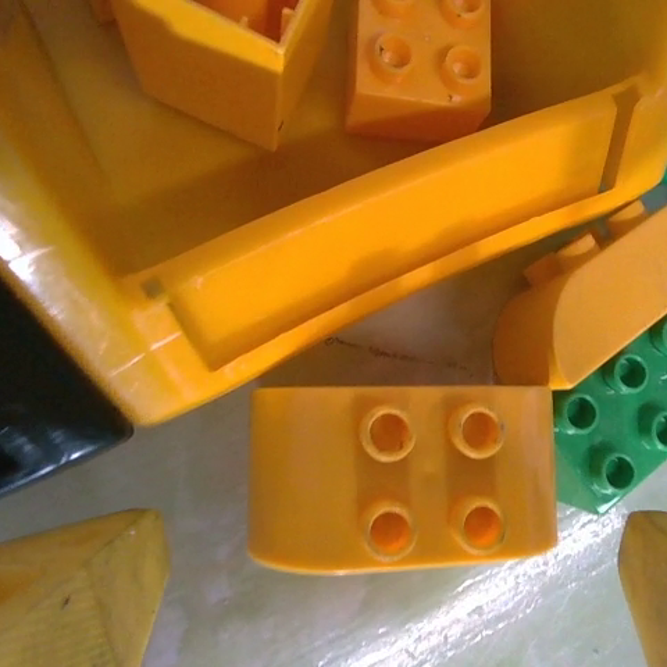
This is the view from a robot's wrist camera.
Prompt: If the curved orange lego @ x=623, y=285 tows the orange four-stud lego @ x=400, y=480 behind it, which way is the pair heading in the image, right or left?
Response: right

Prompt: Suppose the orange four-stud lego @ x=400, y=480 was accidentally set down in the curved orange lego @ x=623, y=285's spot. To return it, should it go right or left in this view?
Response: left

Prompt: Going from the top of the image toward the bottom, which do you get to later: the curved orange lego @ x=623, y=285 or the orange four-stud lego @ x=400, y=480?
Response: the orange four-stud lego

